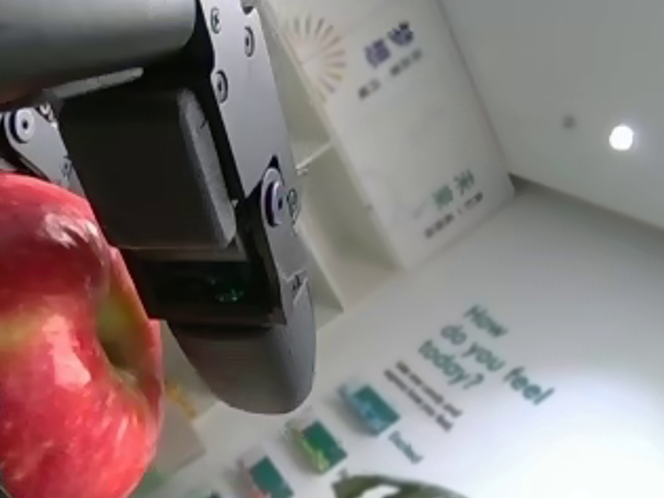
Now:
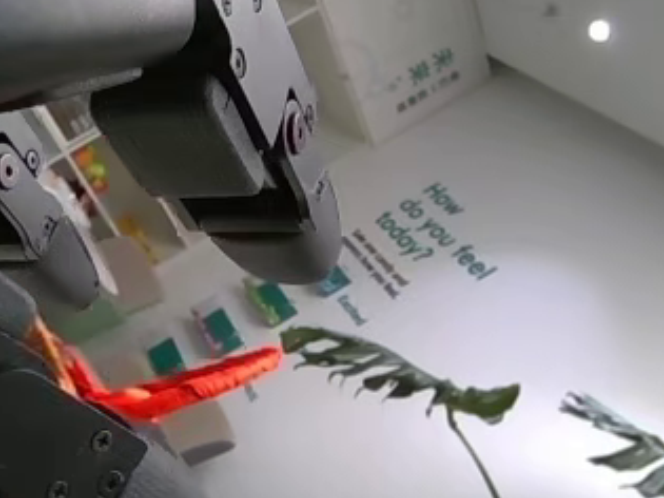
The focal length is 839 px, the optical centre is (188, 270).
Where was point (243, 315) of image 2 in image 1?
[290, 463]
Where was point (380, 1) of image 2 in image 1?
[394, 131]
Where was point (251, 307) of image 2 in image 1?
[298, 453]
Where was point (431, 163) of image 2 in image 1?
[467, 285]
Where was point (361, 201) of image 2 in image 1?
[400, 331]
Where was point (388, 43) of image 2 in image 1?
[408, 171]
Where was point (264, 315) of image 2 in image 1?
[312, 461]
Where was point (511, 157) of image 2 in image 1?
[550, 272]
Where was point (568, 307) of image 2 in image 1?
[638, 425]
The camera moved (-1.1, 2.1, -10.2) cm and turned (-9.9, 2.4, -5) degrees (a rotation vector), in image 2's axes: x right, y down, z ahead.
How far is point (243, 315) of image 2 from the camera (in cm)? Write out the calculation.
In image 1: (290, 463)
Lens distortion: small
Without the rotation = (290, 463) rotated by (9.9, -2.4, 5) degrees = (242, 321)
Shift in y = 321 - 315 = 6 px, too small to triangulate
Depth ≈ 379.7 cm
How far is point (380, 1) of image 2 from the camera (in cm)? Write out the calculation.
In image 1: (394, 131)
Lens distortion: small
Without the rotation = (394, 131) rotated by (9.9, -2.4, 5) degrees = (383, -4)
Shift in y = -4 - 1 = -5 px, too small to triangulate
Depth ≈ 388.1 cm
